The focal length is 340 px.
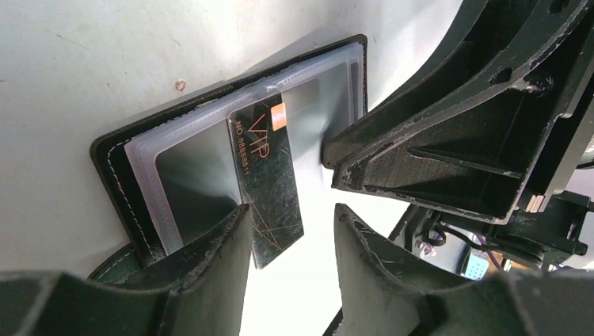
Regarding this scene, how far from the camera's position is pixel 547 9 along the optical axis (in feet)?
0.45

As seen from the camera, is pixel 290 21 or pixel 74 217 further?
pixel 290 21

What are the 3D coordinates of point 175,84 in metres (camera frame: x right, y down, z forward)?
(-0.043, -0.029, 0.119)

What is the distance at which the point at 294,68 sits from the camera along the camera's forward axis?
0.16 metres

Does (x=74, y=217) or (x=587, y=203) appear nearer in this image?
(x=74, y=217)

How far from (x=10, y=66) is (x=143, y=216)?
2.26 inches

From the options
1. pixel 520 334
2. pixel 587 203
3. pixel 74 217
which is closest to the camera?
pixel 520 334

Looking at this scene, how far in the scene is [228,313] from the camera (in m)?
0.09

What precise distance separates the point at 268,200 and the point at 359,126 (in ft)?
0.20

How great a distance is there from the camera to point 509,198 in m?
0.15

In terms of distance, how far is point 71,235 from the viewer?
0.344 feet

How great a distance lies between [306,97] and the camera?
0.17m

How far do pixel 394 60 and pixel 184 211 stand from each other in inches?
7.60

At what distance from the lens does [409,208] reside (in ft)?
1.25

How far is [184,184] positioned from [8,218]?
0.05 meters

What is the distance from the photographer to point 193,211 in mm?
130

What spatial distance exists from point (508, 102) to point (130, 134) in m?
0.16

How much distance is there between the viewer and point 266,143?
0.15 metres

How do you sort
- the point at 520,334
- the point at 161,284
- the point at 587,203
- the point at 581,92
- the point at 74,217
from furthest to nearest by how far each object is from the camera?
the point at 587,203, the point at 581,92, the point at 74,217, the point at 161,284, the point at 520,334

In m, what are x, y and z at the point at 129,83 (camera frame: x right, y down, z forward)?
(-0.053, -0.027, 0.106)

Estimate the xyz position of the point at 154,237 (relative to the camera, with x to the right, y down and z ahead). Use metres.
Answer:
(-0.052, 0.025, 0.123)

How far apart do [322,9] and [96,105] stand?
118 millimetres

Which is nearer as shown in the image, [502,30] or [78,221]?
[78,221]
